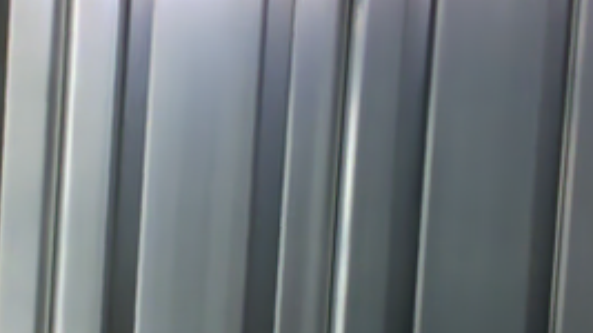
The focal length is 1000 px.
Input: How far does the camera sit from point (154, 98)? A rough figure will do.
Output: ~28 centimeters.
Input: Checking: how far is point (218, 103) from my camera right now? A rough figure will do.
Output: ~29 centimeters.
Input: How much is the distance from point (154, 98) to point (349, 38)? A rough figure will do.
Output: ~6 centimeters.
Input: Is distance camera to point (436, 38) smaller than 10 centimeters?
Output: No.
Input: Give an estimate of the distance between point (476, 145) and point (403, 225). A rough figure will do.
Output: ~3 centimeters.
